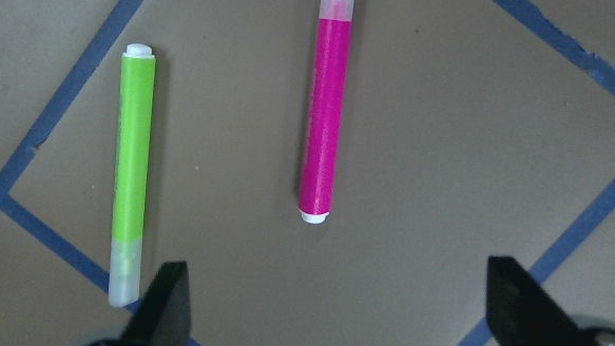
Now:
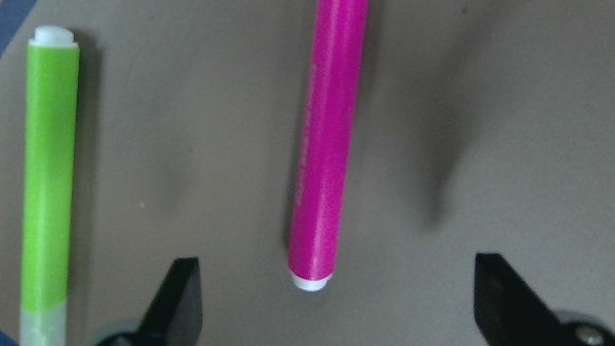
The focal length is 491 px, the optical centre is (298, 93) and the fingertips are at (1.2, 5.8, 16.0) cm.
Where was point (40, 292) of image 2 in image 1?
[127, 226]
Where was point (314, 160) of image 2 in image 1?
[316, 135]
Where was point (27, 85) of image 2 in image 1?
[121, 85]
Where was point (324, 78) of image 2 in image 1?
[322, 78]
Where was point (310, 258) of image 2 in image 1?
[313, 200]
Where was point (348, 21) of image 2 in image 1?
[338, 40]
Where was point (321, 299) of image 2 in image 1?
[321, 230]
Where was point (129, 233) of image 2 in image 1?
[187, 188]
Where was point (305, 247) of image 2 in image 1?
[310, 192]
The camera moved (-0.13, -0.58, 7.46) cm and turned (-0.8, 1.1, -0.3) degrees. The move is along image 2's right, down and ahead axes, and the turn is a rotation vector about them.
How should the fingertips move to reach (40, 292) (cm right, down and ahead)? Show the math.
Same point in image 1: (127, 226)
Lens distortion: small
Corrected for the turn = (127, 226) rotated by (0.8, -1.1, 0.3) degrees = (116, 219)
Shift in x = 116 - 40 = 76 px
Pixels from centre = 116 - 298 = -182 px
Depth = (focal length * move right - pixels from centre * move ahead) / shift = (491 * (-0.13) - (-182) * 7.46) / 76 = (-63.83 - (-1357.72)) / 76 = 1293.89 / 76 = 17.0 cm
Right of the camera = (x - centre x) * depth / focal length = (40 - 298) * 17.0 / 491 = -8.9 cm
Down from the camera = (y - centre y) * depth / focal length = (292 - 93) * 17.0 / 491 = 6.9 cm
From the fingertips = (right, down, depth) - fingertips = (-8.9, 6.9, 17.0) - (1.2, 5.8, 16.0) = (-10.1, 1.1, 1.0) cm
Would closing now pinch that exact spot? no
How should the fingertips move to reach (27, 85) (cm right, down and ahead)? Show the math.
Same point in image 1: (121, 85)
Lens distortion: small
Corrected for the turn = (121, 85) rotated by (0.8, -1.1, 0.3) degrees = (110, 77)
Shift in x = 110 - 27 = 83 px
Pixels from centre = 110 - 298 = -188 px
Depth = (focal length * move right - pixels from centre * move ahead) / shift = (491 * (-0.13) - (-188) * 7.46) / 83 = (-63.83 - (-1402.48)) / 83 = 1338.65 / 83 = 16.1 cm
Right of the camera = (x - centre x) * depth / focal length = (27 - 298) * 16.1 / 491 = -8.9 cm
Down from the camera = (y - centre y) * depth / focal length = (85 - 93) * 16.1 / 491 = -0.3 cm
From the fingertips = (right, down, depth) - fingertips = (-8.9, -0.3, 16.1) - (1.2, 5.8, 16.0) = (-10.1, -6.1, 0.1) cm
Would closing now pinch that exact spot? no
